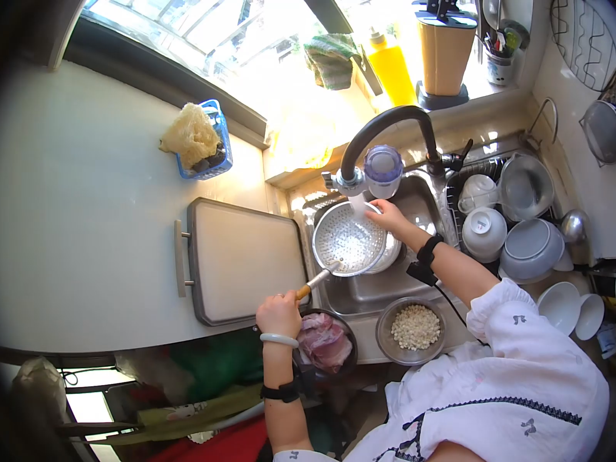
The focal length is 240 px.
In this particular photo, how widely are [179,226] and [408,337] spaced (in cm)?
57.3

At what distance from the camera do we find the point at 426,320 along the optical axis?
1.580ft

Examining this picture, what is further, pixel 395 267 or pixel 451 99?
pixel 395 267

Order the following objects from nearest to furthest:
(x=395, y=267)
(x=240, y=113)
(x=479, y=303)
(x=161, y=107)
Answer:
(x=479, y=303)
(x=161, y=107)
(x=240, y=113)
(x=395, y=267)

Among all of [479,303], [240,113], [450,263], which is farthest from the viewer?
[240,113]

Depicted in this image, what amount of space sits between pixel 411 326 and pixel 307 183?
511mm

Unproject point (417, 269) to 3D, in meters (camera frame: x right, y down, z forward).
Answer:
(0.226, 0.081, 0.447)

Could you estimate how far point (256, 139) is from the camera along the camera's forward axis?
0.691 m

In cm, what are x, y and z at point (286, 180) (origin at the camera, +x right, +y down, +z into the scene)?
(-6.7, -15.5, 72.3)

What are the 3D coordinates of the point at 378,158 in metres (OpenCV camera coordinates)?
(0.109, -0.113, 0.343)

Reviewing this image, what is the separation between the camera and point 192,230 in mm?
429

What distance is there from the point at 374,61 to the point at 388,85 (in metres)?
0.079

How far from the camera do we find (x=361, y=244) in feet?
1.843

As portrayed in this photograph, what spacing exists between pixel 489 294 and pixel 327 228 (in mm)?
413

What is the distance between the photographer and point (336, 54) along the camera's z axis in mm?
308

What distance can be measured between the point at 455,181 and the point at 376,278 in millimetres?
453

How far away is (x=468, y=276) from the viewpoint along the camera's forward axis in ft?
1.074

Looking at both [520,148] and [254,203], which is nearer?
[520,148]

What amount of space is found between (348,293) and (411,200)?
379mm

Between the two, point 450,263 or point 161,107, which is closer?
point 450,263

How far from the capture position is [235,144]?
0.678 meters

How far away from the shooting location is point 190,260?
427 millimetres

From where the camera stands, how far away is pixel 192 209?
1.461 feet
